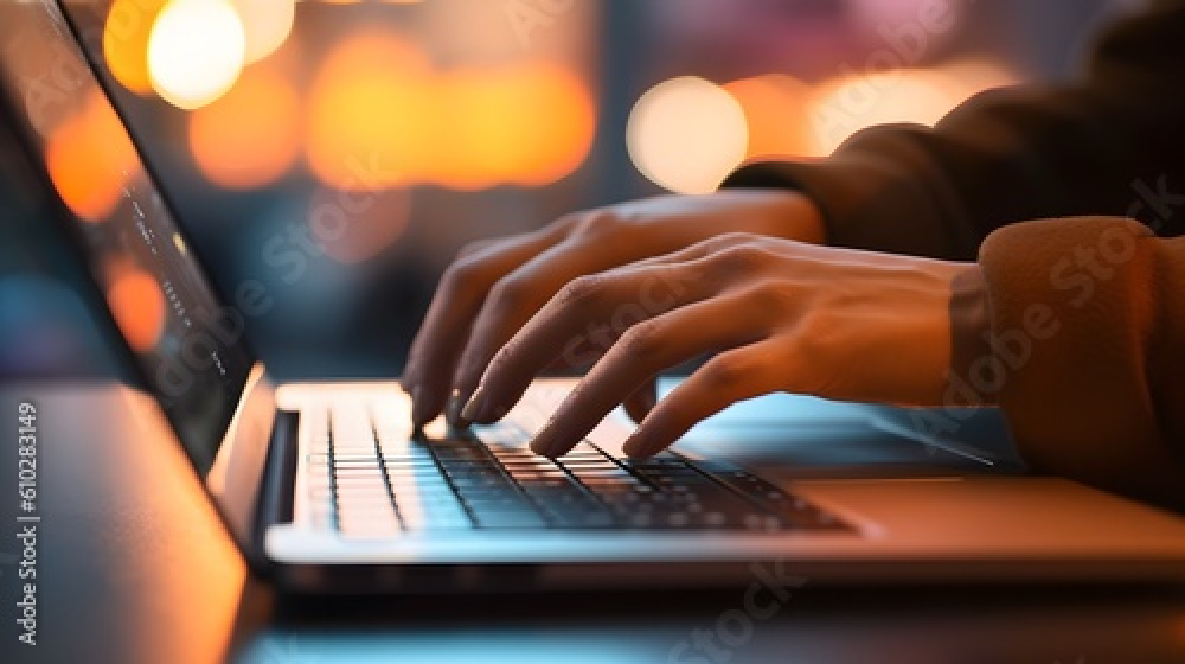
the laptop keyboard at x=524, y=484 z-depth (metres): 0.816
